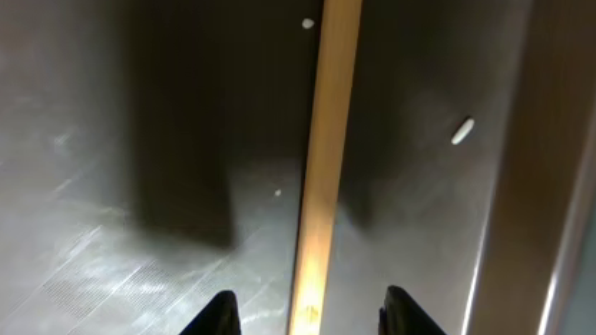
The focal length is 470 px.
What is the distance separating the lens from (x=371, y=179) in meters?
0.110

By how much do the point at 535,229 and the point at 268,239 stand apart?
65 millimetres

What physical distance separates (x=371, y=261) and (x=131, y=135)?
6.5cm

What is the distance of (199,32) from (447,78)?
0.183 feet

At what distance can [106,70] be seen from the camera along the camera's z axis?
0.096 m

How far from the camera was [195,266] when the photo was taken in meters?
0.111

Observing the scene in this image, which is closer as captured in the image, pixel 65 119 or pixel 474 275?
pixel 65 119

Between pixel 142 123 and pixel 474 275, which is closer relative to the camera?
pixel 142 123

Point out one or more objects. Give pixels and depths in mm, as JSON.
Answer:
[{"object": "serving tray", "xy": [22, 119], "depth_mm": 96}, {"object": "wooden chopstick", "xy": [328, 119], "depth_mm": 104}]

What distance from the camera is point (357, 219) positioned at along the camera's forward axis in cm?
11.3

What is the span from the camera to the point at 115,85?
3.81 inches

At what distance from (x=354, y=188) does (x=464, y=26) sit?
44mm

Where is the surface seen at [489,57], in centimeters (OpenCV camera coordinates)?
(4.4, -2.5, 10.6)

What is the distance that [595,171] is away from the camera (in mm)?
104

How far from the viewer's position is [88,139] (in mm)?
99

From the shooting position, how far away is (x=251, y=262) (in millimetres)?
113

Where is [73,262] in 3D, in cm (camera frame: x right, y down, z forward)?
(-5.1, 2.2, 10.7)
